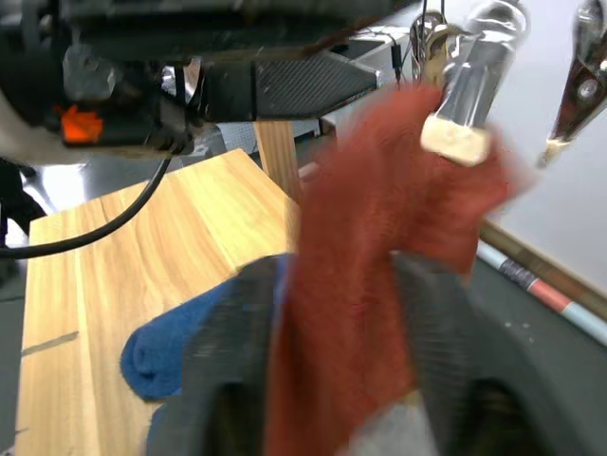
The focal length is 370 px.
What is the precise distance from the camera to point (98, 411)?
27.6 cm

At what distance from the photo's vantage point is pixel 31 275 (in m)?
0.40

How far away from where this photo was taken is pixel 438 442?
6.7 cm

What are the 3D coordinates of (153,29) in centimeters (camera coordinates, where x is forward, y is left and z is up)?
(8.1, 3.3, 4.3)

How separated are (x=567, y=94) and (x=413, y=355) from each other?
102 mm

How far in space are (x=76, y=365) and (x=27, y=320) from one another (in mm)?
89

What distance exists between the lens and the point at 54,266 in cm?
40.8

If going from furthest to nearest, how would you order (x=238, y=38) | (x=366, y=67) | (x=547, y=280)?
(x=547, y=280), (x=366, y=67), (x=238, y=38)

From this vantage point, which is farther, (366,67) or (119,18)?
(366,67)

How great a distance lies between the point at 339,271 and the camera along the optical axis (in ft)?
0.33

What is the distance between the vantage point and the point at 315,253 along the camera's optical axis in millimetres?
101

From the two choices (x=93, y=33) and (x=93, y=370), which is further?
(x=93, y=370)

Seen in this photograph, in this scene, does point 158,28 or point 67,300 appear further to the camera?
point 67,300

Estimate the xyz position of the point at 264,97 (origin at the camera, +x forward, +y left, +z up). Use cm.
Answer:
(13.6, 1.5, 4.7)

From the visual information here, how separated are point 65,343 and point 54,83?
305mm

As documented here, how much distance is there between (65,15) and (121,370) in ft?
0.92

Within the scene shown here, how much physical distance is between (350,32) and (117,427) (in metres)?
0.30

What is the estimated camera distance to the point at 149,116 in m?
0.10

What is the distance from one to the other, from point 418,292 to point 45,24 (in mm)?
110

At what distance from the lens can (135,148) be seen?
0.11 metres

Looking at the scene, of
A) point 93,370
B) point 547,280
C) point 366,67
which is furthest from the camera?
point 547,280

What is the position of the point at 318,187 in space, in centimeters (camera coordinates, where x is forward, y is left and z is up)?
(10.1, -0.4, 1.0)

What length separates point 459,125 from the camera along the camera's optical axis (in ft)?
0.34
